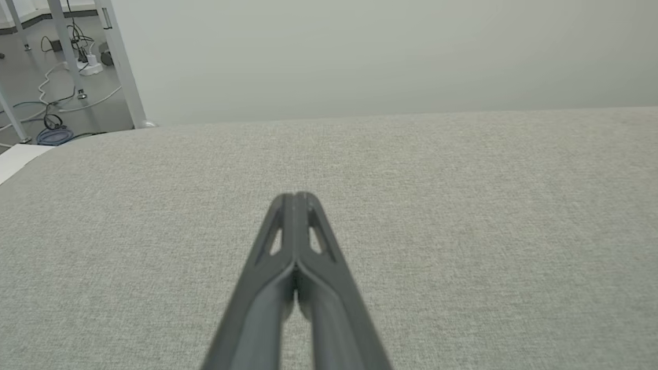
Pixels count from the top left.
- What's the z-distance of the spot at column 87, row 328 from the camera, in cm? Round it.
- 23 cm
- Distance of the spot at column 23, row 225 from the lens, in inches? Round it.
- 12 in
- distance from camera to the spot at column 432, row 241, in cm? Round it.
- 28 cm
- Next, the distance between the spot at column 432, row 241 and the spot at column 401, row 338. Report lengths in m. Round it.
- 0.08 m
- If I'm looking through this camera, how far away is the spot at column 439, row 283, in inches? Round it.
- 10 in
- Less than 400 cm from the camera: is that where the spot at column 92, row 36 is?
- yes
